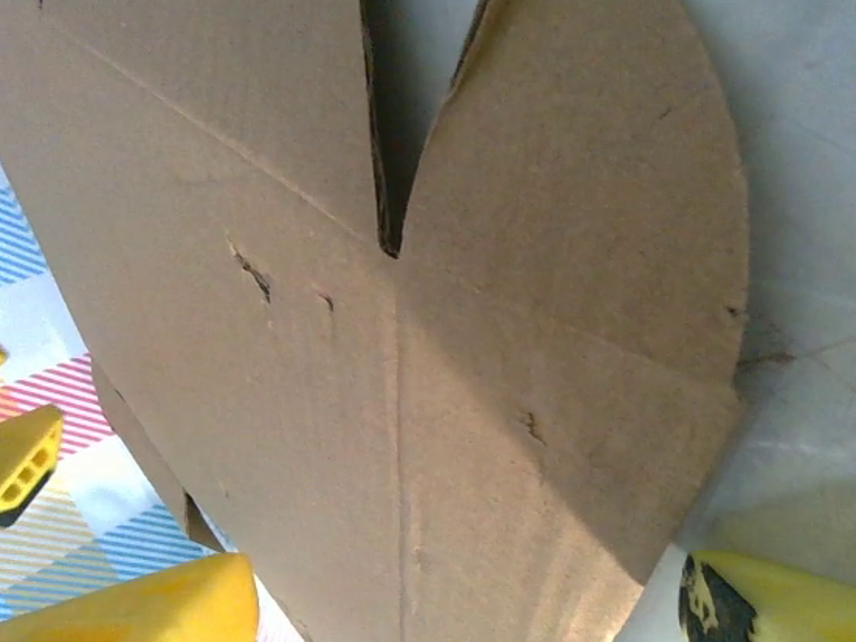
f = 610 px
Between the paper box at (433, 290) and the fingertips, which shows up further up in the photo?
the paper box at (433, 290)
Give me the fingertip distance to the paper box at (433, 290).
4.7 cm
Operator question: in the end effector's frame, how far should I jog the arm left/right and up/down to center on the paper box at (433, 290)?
0.5 cm to the left, then 3.7 cm up
